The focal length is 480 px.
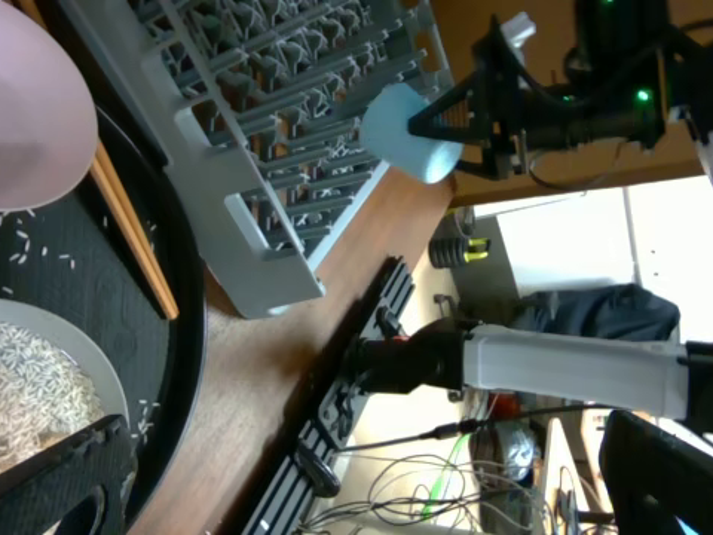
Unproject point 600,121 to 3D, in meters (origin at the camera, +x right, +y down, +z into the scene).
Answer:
(0.208, -0.124, 0.402)

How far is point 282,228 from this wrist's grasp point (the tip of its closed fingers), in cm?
30.0

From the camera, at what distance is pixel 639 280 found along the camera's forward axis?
8.349ft

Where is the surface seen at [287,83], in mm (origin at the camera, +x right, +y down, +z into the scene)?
(-75, -199, 525)

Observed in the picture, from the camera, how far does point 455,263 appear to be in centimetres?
275.3

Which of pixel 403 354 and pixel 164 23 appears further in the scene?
pixel 403 354

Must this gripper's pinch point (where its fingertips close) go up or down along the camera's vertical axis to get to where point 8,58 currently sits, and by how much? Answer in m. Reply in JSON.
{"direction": "up", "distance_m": 0.159}

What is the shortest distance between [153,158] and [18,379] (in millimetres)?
180

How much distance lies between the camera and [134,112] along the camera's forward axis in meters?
0.359

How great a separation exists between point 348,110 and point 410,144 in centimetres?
17.4

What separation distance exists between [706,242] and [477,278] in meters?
1.188

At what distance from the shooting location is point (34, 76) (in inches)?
11.88

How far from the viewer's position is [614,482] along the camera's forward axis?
0.089 metres

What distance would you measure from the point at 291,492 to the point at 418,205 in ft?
1.677

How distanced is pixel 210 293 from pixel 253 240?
0.074 meters

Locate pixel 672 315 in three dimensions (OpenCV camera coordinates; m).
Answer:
(1.649, 0.252, 2.452)

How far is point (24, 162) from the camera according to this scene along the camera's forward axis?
1.012ft

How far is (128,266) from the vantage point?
372 mm

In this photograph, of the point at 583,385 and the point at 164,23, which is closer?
the point at 164,23

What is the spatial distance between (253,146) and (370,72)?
0.260m

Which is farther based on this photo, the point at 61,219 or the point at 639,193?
the point at 639,193

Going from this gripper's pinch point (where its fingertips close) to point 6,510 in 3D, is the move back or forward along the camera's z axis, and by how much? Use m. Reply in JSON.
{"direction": "back", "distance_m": 0.031}

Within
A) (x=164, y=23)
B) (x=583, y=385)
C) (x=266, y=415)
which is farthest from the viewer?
(x=266, y=415)

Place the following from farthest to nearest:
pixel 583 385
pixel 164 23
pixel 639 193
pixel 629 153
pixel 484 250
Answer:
pixel 484 250
pixel 639 193
pixel 629 153
pixel 583 385
pixel 164 23

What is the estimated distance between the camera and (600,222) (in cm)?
249.8

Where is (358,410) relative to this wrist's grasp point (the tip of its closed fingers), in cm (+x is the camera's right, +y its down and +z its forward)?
(0.1, 13.6, 47.8)

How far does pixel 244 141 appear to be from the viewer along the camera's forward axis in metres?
0.350
